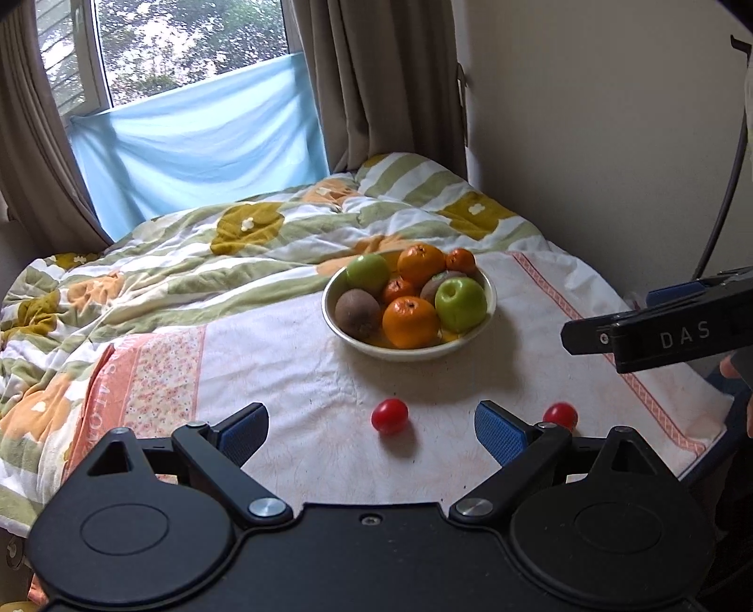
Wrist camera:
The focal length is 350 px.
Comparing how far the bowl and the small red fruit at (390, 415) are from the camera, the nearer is the small red fruit.
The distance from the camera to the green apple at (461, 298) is 327 millimetres.
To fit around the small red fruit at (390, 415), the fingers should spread 33 millimetres.
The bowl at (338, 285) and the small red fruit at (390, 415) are 195 millimetres apart.
